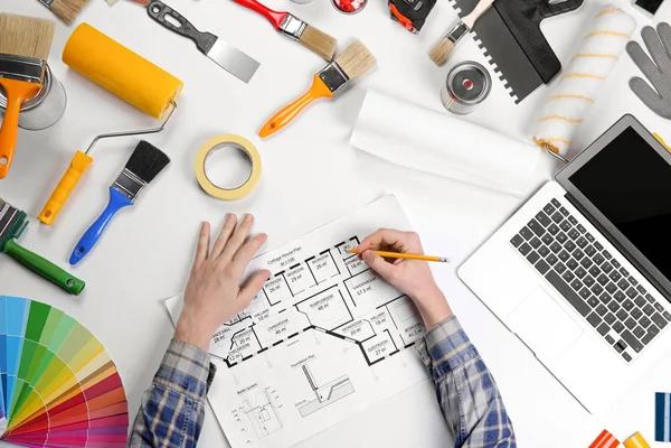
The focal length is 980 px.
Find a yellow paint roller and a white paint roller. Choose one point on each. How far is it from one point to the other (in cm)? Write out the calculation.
Yellow paint roller: at (119, 82), depth ≈ 150.8 cm
White paint roller: at (583, 80), depth ≈ 158.3 cm
Offset across the image ≈ 73.1 cm
Depth offset = 158.3 - 150.8 = 7.5 cm
Distance = sqrt(offset across the image^2 + depth offset^2) = sqrt(73.1^2 + 7.5^2) = 73.5 cm
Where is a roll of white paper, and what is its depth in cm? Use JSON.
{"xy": [442, 143], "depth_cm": 156.5}
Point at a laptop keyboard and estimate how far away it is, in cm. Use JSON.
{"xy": [591, 280], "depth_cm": 159.3}
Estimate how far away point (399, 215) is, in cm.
158.0
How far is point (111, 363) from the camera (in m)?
1.516
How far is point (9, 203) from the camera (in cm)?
152.0
